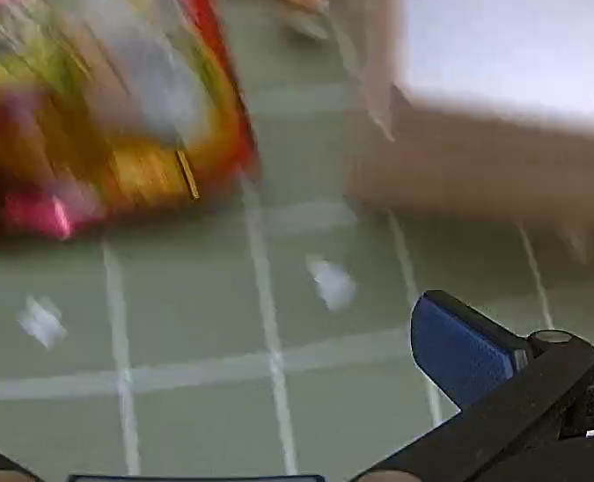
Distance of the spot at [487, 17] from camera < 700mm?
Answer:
yes
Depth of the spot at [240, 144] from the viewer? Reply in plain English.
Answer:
The distance between the lens and the spot at [240, 144] is 228mm.
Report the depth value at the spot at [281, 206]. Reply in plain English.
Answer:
In camera coordinates, the spot at [281, 206] has a depth of 239mm.
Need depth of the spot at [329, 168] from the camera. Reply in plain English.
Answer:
From the lens, the spot at [329, 168] is about 246mm away.
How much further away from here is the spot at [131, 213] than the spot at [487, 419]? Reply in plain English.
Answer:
From the viewpoint, the spot at [131, 213] is farther than the spot at [487, 419] by approximately 158mm.
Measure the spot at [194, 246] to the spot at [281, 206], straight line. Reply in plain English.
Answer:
The distance from the spot at [194, 246] to the spot at [281, 206] is 34mm.
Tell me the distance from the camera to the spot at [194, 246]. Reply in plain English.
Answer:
The spot at [194, 246] is at a depth of 231mm.
